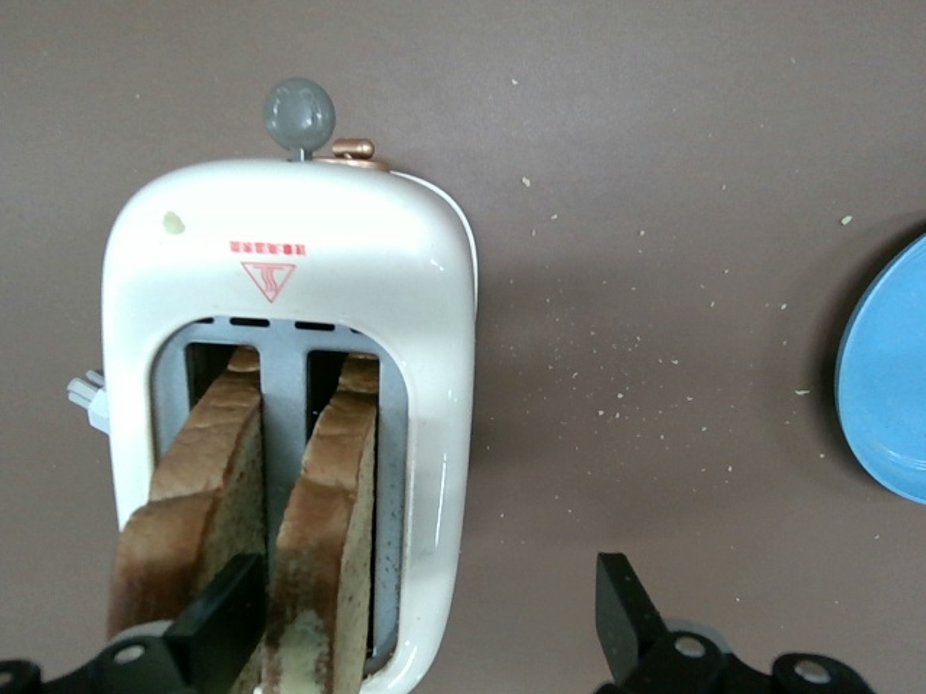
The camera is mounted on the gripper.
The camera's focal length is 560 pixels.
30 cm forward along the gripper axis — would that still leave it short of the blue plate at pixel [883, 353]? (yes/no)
No.

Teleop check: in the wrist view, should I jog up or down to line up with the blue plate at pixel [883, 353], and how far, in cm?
4.5 cm up.

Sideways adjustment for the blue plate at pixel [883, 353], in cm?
27.4 cm right.

